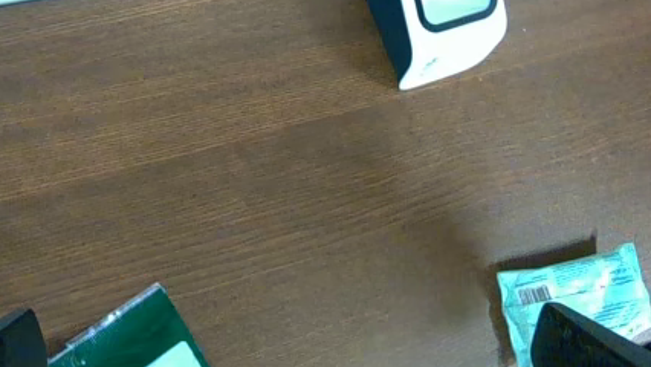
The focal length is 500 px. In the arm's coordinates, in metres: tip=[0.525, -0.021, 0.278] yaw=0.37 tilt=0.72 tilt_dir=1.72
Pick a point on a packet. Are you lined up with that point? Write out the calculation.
Packet: at (593, 282)
Going straight down, the gripper lands at: (219, 292)
Gap right in the picture ≈ 0.301 m
Gap up in the picture ≈ 0.009 m
Picture right, in the arm's axes = (cos(yaw), sin(yaw)) = (cos(0.37), sin(0.37)) = (0.932, 0.362)
Picture up, in the arm's axes = (-sin(yaw), cos(yaw)) = (-0.362, 0.932)
Move = gap right * picture right + gap up * picture up = 0.301 * (0.932, 0.362) + 0.009 * (-0.362, 0.932) = (0.277, 0.117) m
Goal = tip + move = (0.525, -0.021) + (0.277, 0.117) = (0.802, 0.096) m
Length of the move = sqrt(0.277^2 + 0.117^2) = 0.301 m
Lined up (within 0.02 m)? 0.301 >= 0.02, so no
